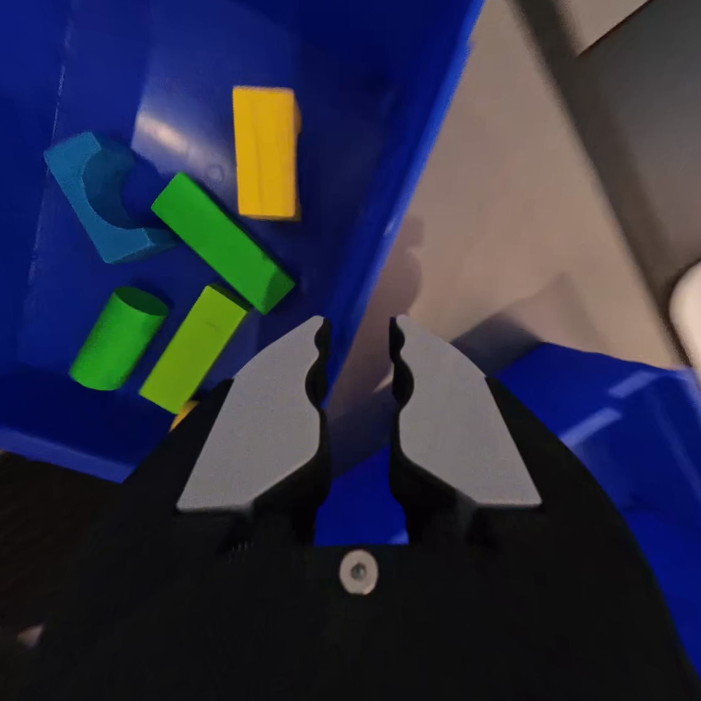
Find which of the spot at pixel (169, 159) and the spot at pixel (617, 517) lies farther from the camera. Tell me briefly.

That would be the spot at pixel (169, 159).

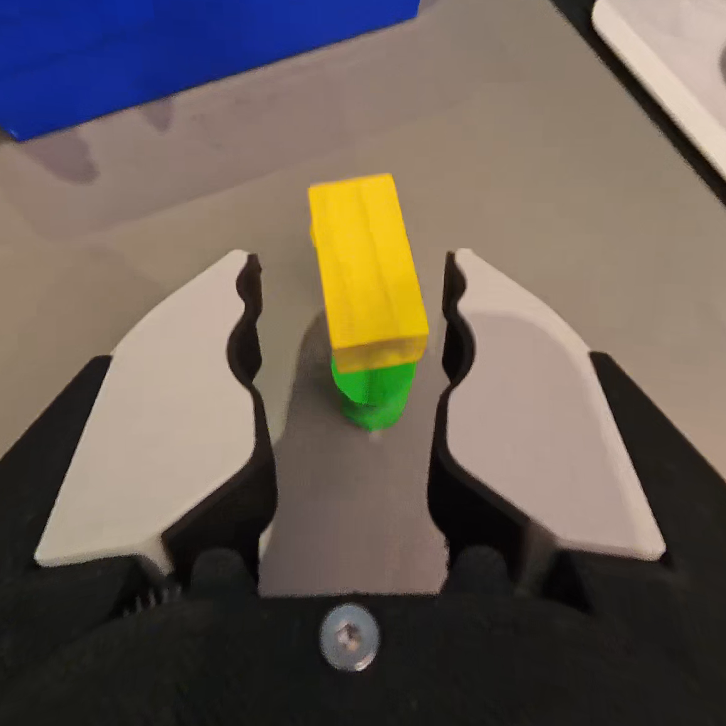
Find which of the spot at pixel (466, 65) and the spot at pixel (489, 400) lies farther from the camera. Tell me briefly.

That would be the spot at pixel (466, 65).

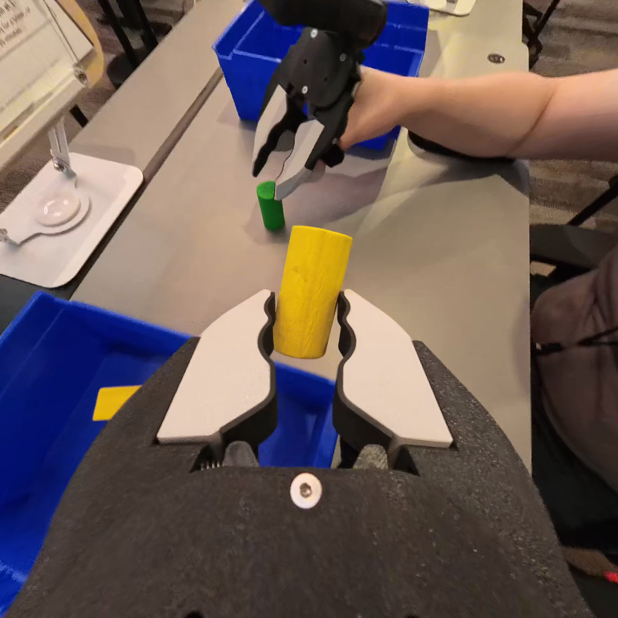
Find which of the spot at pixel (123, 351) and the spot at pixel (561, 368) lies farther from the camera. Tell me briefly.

That would be the spot at pixel (561, 368).

